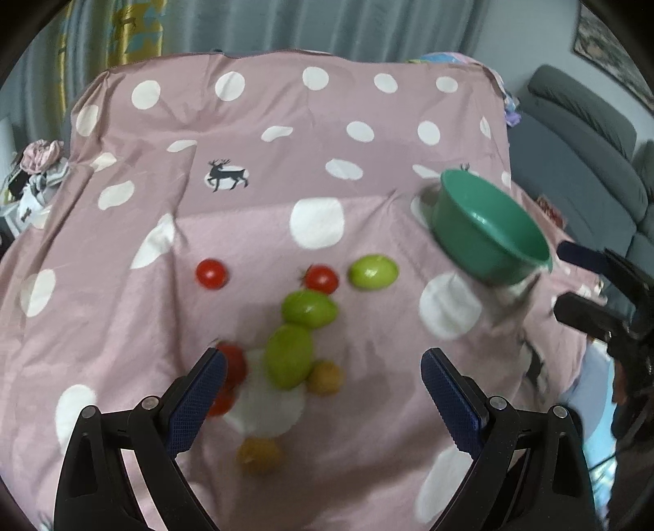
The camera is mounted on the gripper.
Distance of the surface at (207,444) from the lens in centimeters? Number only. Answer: 13.2
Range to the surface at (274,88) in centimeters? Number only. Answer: 42.9
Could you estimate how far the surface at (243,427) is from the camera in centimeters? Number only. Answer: 14.9
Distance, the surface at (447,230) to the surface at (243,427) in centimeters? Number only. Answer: 30.5
